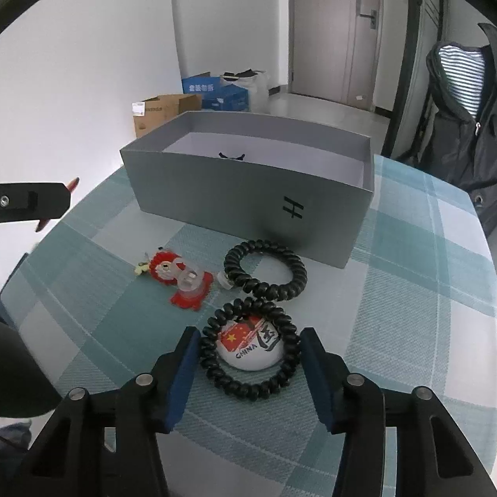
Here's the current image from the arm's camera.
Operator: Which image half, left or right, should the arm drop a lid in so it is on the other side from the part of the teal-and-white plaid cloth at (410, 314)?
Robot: Left.
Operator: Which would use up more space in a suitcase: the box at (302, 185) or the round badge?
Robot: The box.
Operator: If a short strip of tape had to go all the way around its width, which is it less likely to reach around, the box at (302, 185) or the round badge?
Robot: The box.
